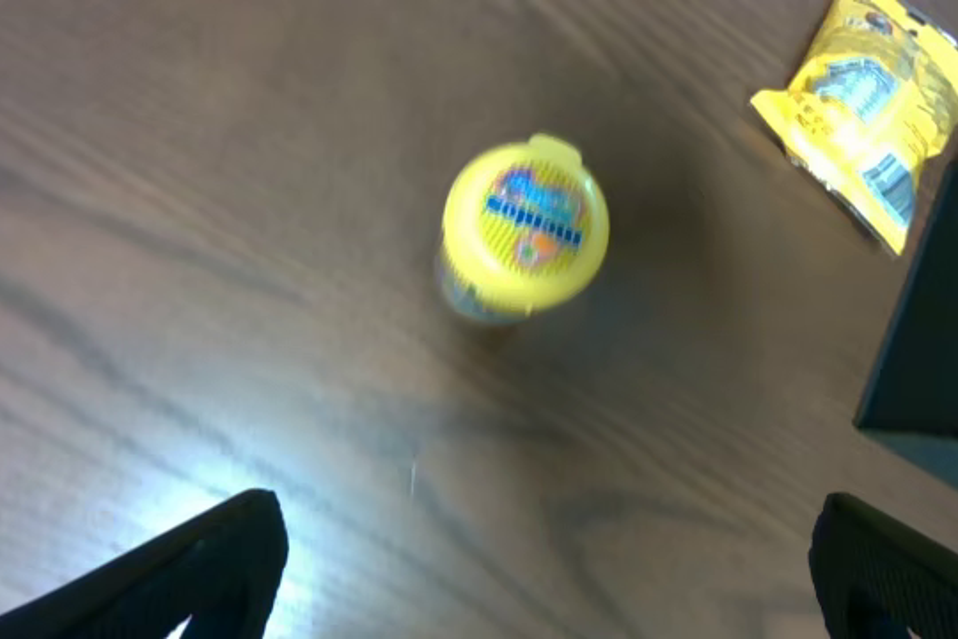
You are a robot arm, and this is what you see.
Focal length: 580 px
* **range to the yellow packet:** 28.4 centimetres
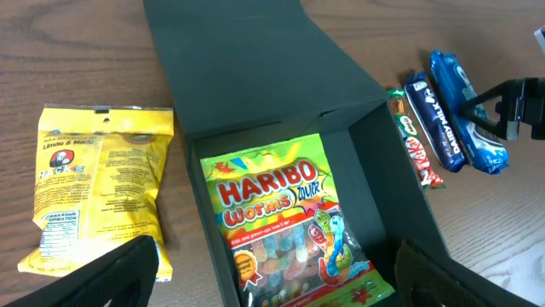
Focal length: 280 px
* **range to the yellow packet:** 23.8 centimetres
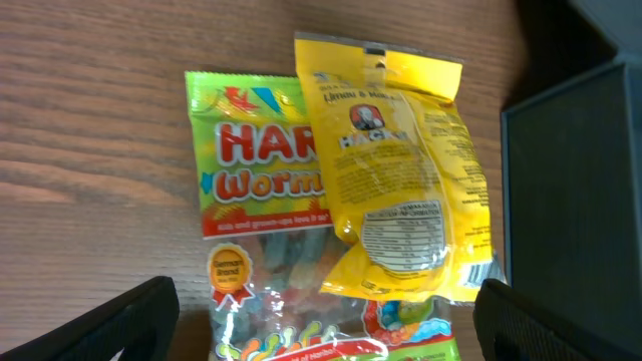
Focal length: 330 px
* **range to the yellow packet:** 15.0 centimetres
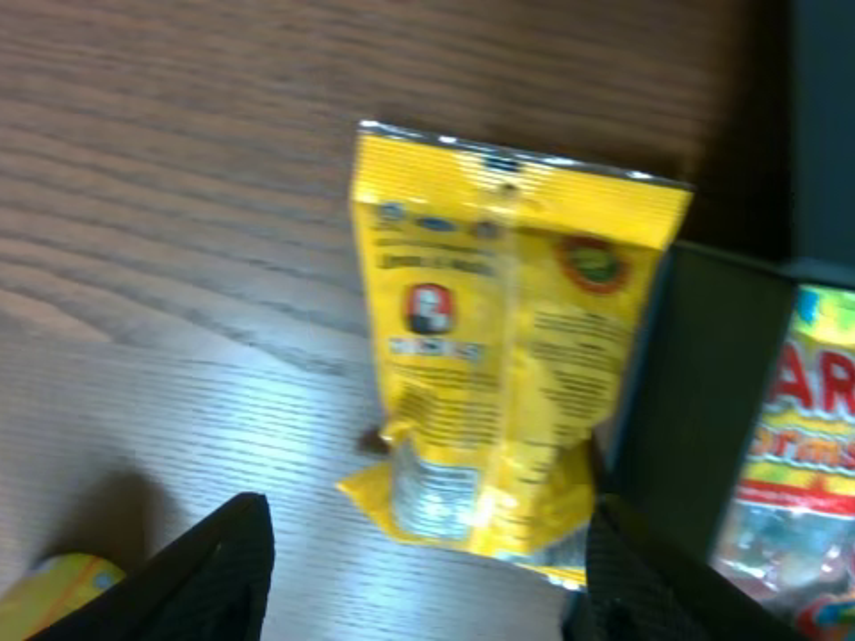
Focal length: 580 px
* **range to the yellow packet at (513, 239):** 19.7 centimetres
